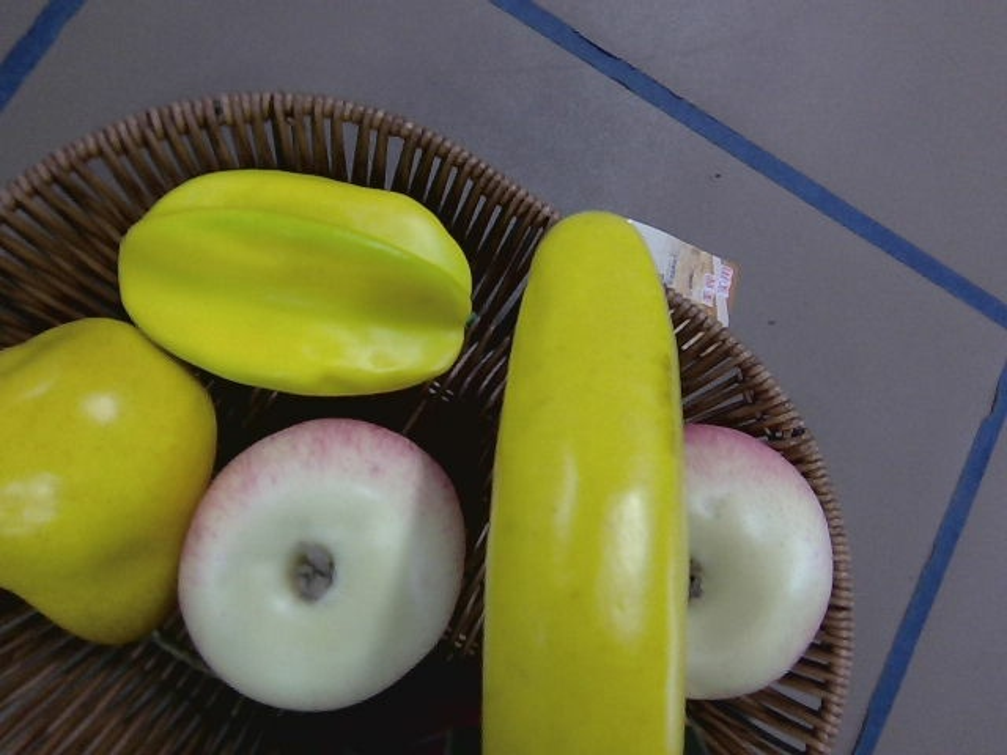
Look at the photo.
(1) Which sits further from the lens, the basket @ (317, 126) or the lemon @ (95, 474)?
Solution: The basket.
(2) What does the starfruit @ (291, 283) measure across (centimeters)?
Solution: 6.5 centimeters.
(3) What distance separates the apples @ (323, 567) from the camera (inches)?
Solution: 7.3 inches.
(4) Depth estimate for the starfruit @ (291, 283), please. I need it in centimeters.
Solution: 20.4 centimeters.
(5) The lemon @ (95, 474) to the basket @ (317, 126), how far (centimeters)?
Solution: 12.4 centimeters.
